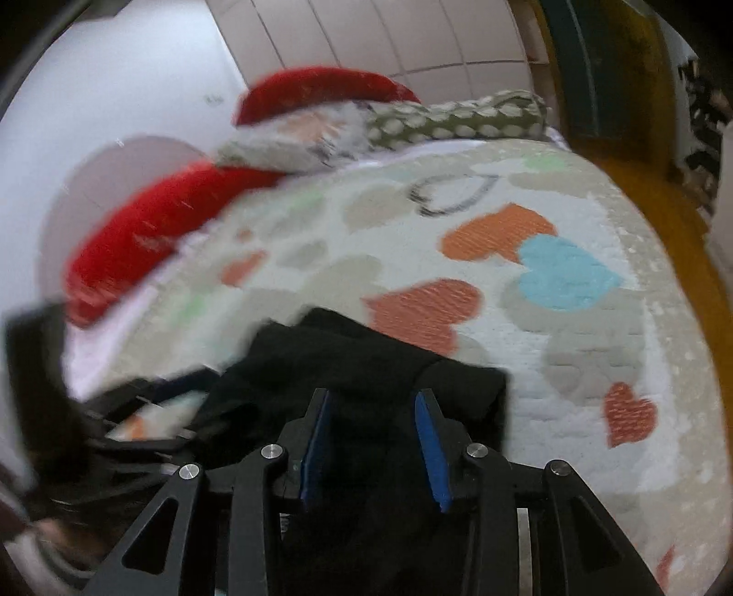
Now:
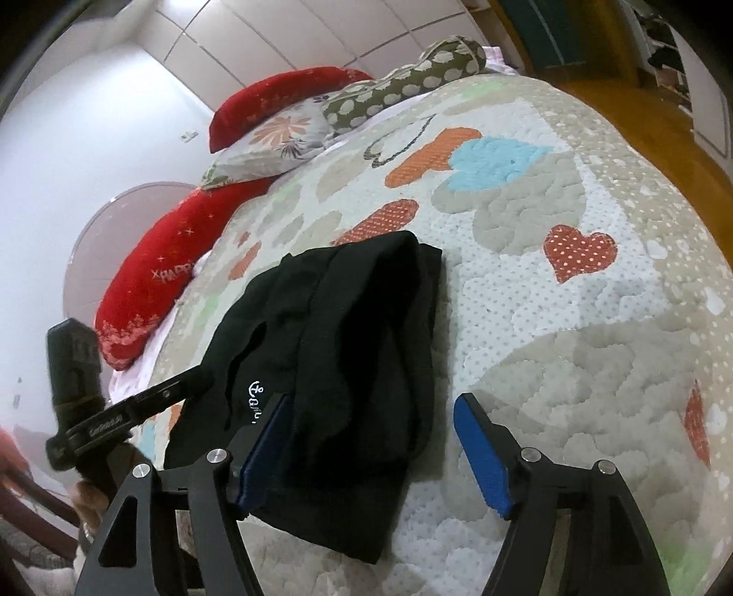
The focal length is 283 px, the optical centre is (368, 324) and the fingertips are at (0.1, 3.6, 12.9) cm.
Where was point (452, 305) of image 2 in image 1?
[513, 446]
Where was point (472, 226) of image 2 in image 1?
[543, 355]
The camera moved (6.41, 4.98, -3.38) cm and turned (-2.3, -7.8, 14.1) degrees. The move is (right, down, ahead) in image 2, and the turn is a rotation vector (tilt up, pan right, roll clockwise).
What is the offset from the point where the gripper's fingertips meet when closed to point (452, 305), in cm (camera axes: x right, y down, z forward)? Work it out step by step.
In image 1: (513, 446)
Lens distortion: too large to triangulate
Depth ≈ 15.4 cm
Right of the camera = (x − centre x) × depth ÷ focal length = (452 − 368) × 15.4 ÷ 283 = 4.6 cm
Down from the camera = (y − centre y) × depth ÷ focal length = (305 − 324) × 15.4 ÷ 283 = -1.0 cm
From the fingertips = (right, down, depth) − fingertips = (4.6, -1.0, 15.4) − (0.1, 3.6, 12.9) = (4.5, -4.6, 2.5) cm
Between the fingers? no
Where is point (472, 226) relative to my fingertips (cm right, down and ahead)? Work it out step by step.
In image 1: (543, 355)
Lens distortion: too large to triangulate
Depth ≈ 17.4 cm
Right of the camera ≈ 7.0 cm
Down from the camera ≈ -6.6 cm
From the fingertips = (right, down, depth) − fingertips = (7.0, -6.6, 17.4) − (0.1, 3.6, 12.9) = (6.9, -10.2, 4.5) cm
Between the fingers? no
